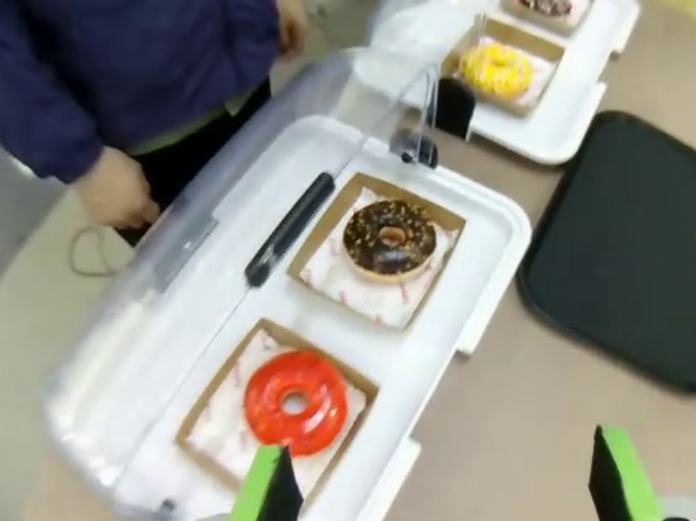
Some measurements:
From this vantage point, how far off is the spot at [462, 131]?
[1] 63 centimeters
[2] 130 centimeters
=> 1
depth of the spot at [325, 14]
[1] 420 centimeters
[2] 213 centimeters
=> 2
Give me the range from the camera to the spot at [86, 464].
[1] 44 centimeters
[2] 90 centimeters
=> 1
Out of the spot at [6, 243] and the spot at [517, 278], which is closer in?
[1] the spot at [517, 278]
[2] the spot at [6, 243]
=> 1
camera to the spot at [457, 518] longer than camera to the black tray at [644, 246]?
[1] No
[2] Yes
=> 1
quick q: the spot at [157, 416] under 40 centimeters from the cam?
[1] No
[2] Yes
=> 1
